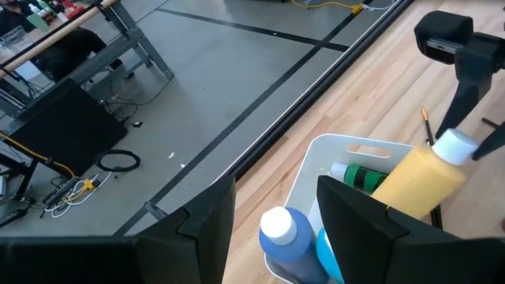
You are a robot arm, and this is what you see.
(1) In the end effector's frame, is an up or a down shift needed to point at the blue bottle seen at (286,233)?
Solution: down
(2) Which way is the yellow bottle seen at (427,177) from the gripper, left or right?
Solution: right
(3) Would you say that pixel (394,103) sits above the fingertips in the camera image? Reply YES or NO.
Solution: YES
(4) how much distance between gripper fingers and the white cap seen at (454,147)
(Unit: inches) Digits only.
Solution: 7.8
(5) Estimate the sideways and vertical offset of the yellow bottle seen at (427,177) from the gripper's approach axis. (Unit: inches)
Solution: 5.8 to the right, 2.0 down
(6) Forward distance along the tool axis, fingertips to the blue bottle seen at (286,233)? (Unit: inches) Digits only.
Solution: 2.9
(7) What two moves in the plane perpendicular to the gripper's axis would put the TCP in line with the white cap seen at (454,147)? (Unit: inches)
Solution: 6.4 to the right, 0.9 down
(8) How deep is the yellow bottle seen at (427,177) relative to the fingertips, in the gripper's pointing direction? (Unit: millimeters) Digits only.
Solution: 111
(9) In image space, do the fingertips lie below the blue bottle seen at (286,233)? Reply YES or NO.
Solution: NO
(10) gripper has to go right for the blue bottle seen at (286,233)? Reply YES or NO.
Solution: YES
